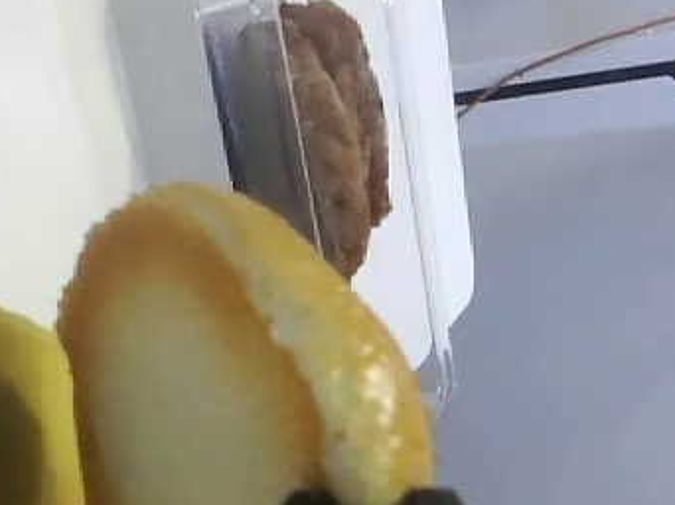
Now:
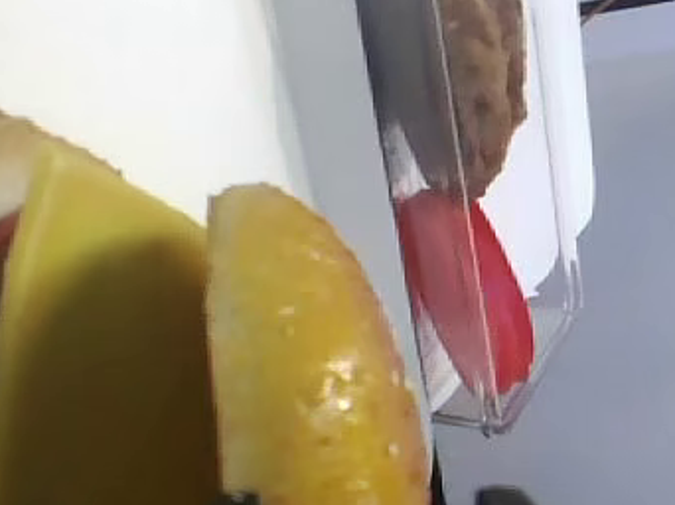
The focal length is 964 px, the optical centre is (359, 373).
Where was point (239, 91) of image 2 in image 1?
[93, 184]
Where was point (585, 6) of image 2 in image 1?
[465, 96]
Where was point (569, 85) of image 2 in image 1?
[446, 173]
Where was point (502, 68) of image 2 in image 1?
[360, 165]
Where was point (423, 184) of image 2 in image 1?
hidden
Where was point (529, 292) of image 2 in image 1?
hidden
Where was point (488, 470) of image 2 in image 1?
out of view
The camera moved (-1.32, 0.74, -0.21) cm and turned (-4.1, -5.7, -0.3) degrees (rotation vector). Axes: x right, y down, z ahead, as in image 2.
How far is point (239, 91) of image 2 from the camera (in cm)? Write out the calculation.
In image 1: (93, 184)
Lens distortion: small
Without the rotation = (93, 184) rotated by (4.1, 5.7, 0.3) degrees = (191, 115)
Shift in x = 191 - 239 = -48 px
Pixels from centre = 191 - 359 = -168 px
Depth = (focal length × move right - pixels from centre × move ahead) / shift = (964 × (-1.32) - (-168) × (-0.21)) / (-48) = (-1272.48 - 35.28) / (-48) = -1307.76 / (-48) = 27.2 cm
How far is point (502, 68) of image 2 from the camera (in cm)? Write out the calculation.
In image 1: (360, 165)
Lens distortion: small
Without the rotation = (360, 165) rotated by (4.1, 5.7, 0.3) degrees = (458, 90)
Shift in x = 458 - 502 = -44 px
Pixels from centre = 458 - 359 = 99 px
Depth = (focal length × move right - pixels from centre × move ahead) / shift = (964 × (-1.32) - 99 × (-0.21)) / (-44) = (-1272.48 - (-20.79)) / (-44) = -1251.69 / (-44) = 28.4 cm
